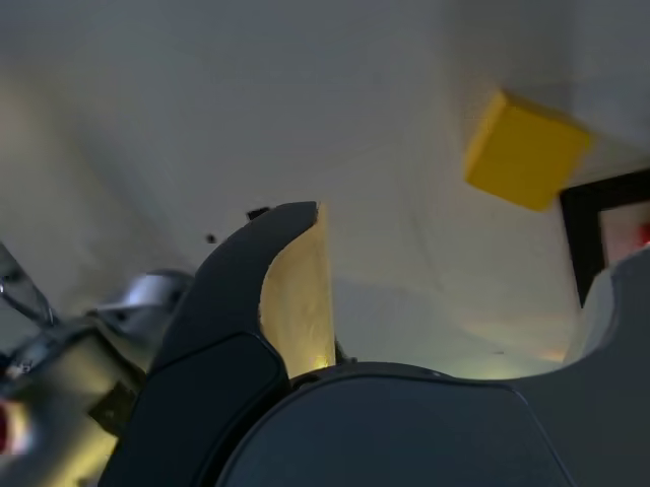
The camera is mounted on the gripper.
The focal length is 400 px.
<question>Between the point at (196, 426) and the point at (170, 265), how far is it, in cm? Tell me briefly.</question>
<answer>29.5 centimetres or so.</answer>
<question>How far away does the point at (602, 178) sit from the point where this was shot, in cm? Tell me briefly.</question>
<answer>Its depth is about 20.6 centimetres.</answer>
<question>I'm trying to tell which is farther from the camera, the point at (135, 222) or the point at (196, 426). Tell me briefly.</question>
<answer>The point at (135, 222) is the farther one.</answer>
<question>Given 63 centimetres, is the point at (28, 82) nearer the camera than that? Reply YES or NO.</question>
<answer>YES</answer>
